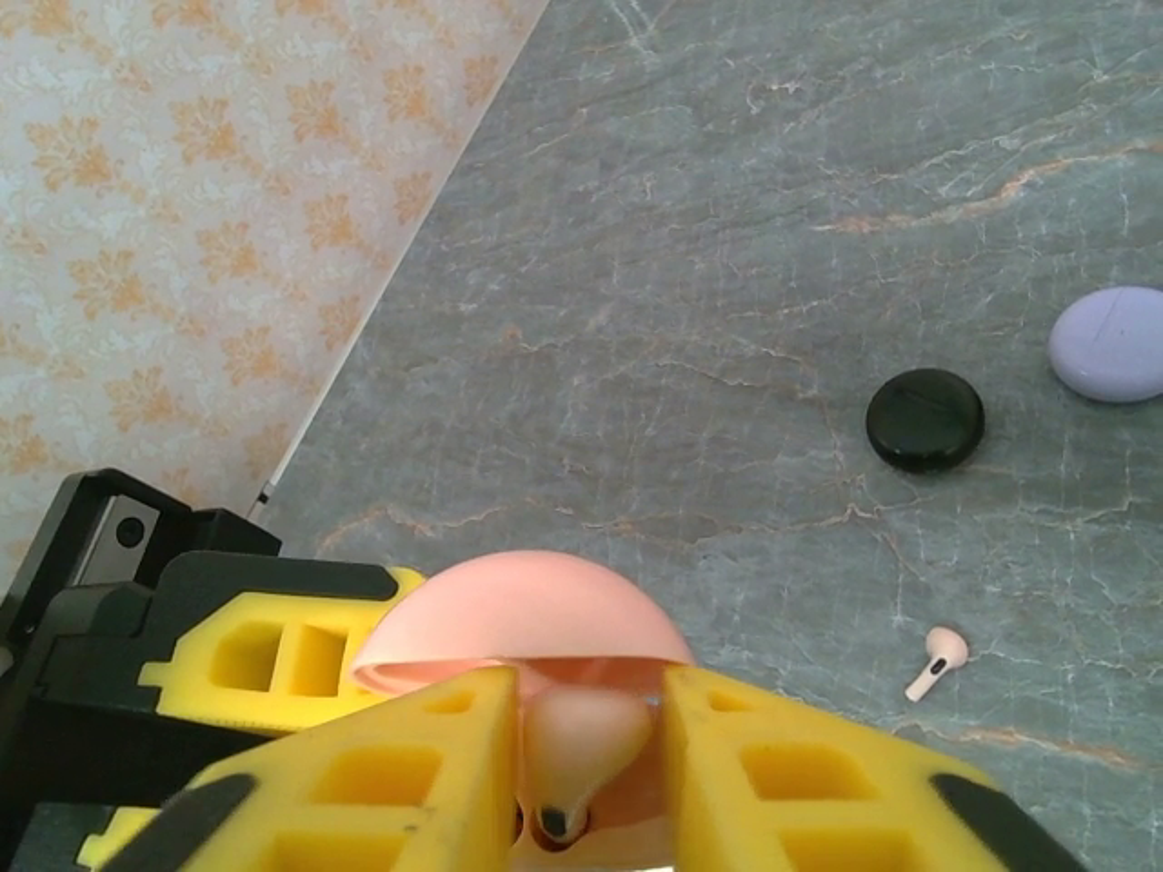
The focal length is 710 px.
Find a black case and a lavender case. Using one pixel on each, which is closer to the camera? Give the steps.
Black case: at (924, 420), depth ≈ 31.2 cm
Lavender case: at (1113, 342), depth ≈ 28.3 cm
Depths: 28.3 < 31.2
Answer: lavender case
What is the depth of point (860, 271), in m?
0.378
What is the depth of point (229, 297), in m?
0.608
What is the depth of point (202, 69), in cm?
54.5
